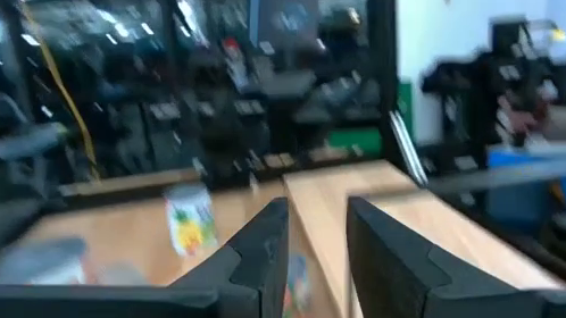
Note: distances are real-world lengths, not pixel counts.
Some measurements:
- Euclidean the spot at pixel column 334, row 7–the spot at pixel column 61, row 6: 1.98 m
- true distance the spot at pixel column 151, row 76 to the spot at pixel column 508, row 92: 2.65 m
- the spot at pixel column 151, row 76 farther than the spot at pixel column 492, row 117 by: 2.03 m
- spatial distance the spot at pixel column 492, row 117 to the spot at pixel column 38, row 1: 3.00 m
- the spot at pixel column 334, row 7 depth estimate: 2.64 m
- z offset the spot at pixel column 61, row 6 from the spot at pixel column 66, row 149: 0.47 m
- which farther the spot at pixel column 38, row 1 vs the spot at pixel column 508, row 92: the spot at pixel column 38, row 1
